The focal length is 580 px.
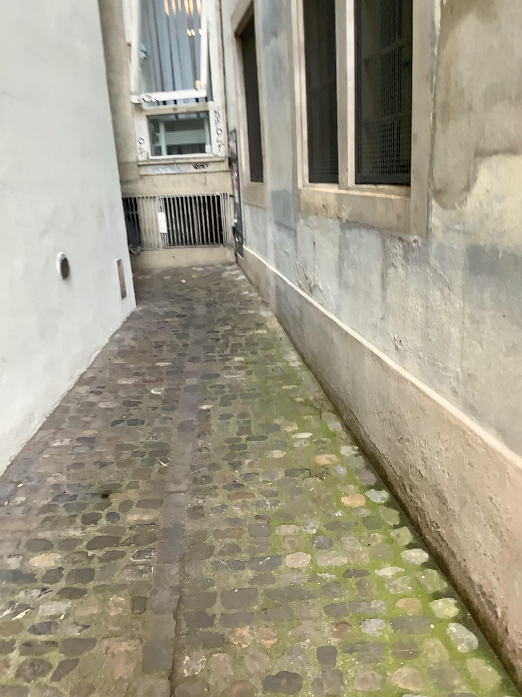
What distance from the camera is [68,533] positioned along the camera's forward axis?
7.11 feet

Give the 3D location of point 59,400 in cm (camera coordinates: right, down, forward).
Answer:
(-110, 33, 320)

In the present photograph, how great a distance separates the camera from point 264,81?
12.8 ft

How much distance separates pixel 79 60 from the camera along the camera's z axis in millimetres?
3914

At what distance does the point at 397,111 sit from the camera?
2.04 m

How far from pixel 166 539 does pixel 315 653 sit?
72cm

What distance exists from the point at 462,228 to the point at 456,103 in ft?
1.05

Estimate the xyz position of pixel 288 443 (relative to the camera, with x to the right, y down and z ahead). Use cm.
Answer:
(13, 48, 269)

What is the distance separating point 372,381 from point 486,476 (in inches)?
34.3

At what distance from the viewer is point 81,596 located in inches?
73.8

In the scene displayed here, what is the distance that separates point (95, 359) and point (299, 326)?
1347 mm

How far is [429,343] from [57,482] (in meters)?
1.65

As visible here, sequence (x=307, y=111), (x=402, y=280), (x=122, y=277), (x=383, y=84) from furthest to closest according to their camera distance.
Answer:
(x=122, y=277) > (x=307, y=111) > (x=383, y=84) > (x=402, y=280)

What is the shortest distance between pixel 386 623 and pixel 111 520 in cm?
109

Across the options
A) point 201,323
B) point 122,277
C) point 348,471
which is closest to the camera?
point 348,471

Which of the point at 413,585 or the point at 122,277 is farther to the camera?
the point at 122,277

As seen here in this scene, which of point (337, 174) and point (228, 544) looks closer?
point (228, 544)

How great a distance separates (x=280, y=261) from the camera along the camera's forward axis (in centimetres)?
398

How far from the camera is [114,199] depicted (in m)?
4.73

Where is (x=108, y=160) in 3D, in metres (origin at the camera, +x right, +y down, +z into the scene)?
(-1.22, -1.45, 4.68)

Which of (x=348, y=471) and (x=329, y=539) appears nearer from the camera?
(x=329, y=539)

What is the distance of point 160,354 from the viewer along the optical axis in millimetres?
3836

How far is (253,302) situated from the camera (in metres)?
4.82
